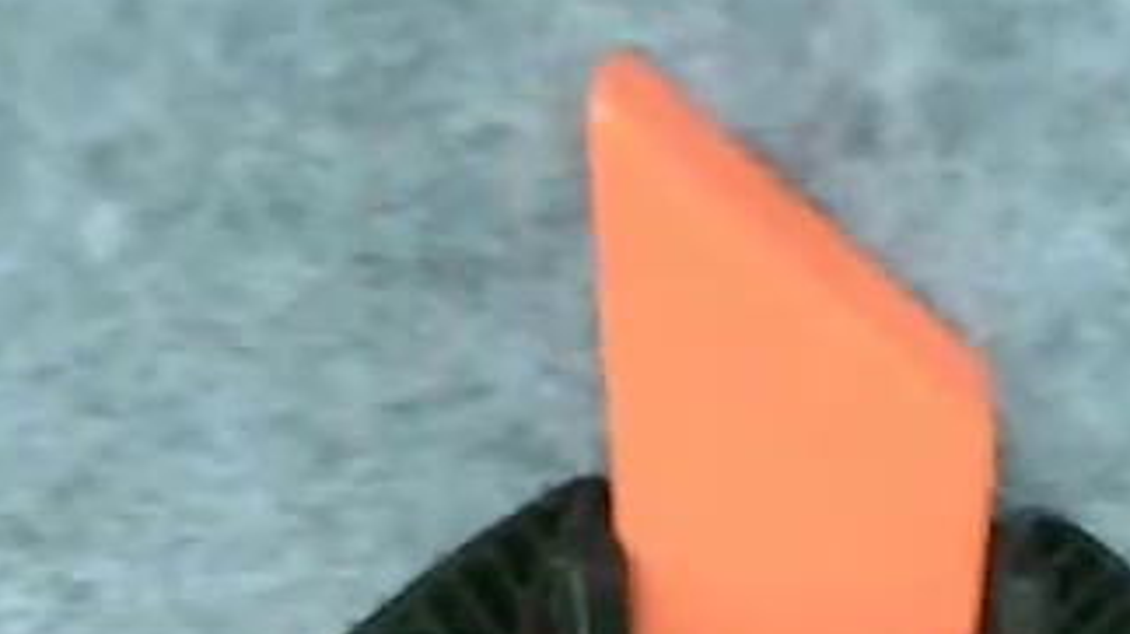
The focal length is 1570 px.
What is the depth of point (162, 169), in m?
0.116
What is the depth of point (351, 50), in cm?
11.1
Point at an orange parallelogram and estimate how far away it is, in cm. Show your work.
Position in the image: (795, 411)
Edge pixels: (613, 487), (990, 462)
Apparent span = sqrt((990 - 613)**2 + (487 - 462)**2) = 378 px
Real span ~ 2.7 cm
Distance from the camera = focal length * real span / apparent span = 1570 * 2.7 / 378 = 11.2 cm
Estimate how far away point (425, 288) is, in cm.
12.0
